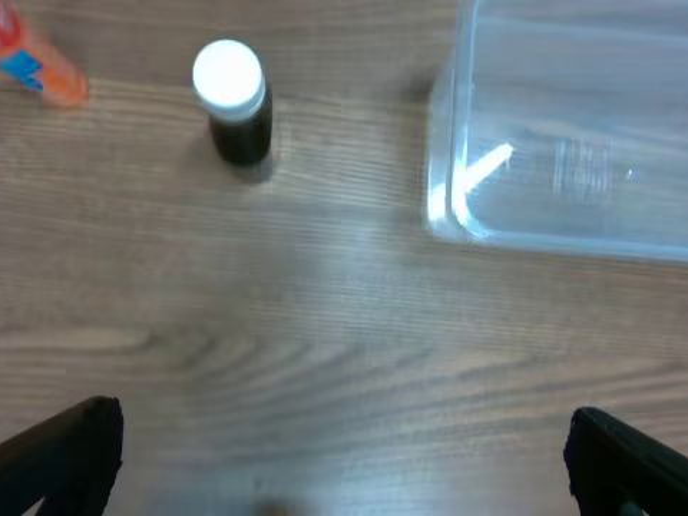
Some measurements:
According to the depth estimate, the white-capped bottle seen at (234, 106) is 19.6 cm from the camera.
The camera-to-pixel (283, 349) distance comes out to 30.3 cm.
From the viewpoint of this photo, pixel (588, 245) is 32.0 cm away.
